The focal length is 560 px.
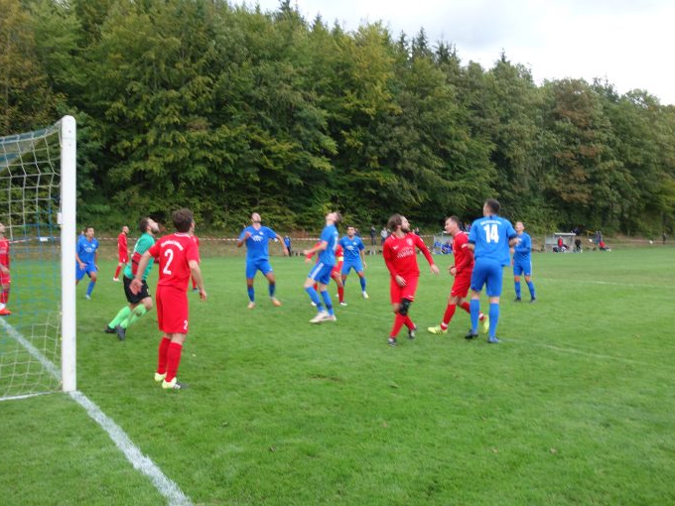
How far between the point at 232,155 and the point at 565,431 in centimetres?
3443

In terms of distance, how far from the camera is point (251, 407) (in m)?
5.30

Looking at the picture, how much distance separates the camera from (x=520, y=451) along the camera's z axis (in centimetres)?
434

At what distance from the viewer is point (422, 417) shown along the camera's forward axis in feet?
16.7

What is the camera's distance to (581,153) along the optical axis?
188 ft

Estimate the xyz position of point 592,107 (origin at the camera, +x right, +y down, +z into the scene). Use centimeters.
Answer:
(2622, -1499, 5845)

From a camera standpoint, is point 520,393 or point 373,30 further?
point 373,30

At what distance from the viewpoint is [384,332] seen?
923 centimetres

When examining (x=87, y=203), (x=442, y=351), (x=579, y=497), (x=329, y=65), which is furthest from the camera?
(x=329, y=65)

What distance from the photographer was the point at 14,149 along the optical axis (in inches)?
266

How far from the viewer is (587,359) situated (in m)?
7.48

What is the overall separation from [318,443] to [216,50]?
36.9m

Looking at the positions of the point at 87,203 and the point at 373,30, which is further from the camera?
the point at 373,30

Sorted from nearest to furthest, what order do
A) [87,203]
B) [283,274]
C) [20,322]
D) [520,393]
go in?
[520,393] → [20,322] → [283,274] → [87,203]

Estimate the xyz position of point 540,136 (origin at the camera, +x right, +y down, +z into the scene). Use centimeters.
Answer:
(1989, -1144, 5551)

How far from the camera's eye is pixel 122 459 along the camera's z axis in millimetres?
4071

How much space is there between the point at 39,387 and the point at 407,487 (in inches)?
168

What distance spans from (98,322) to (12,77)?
1151 inches

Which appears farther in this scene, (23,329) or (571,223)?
(571,223)

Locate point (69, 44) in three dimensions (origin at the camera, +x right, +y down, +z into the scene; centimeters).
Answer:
(-1695, -1324, 3512)

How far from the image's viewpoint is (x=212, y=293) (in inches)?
564

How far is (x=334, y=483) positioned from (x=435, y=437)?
46.3 inches

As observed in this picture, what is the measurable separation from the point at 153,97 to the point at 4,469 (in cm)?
3395
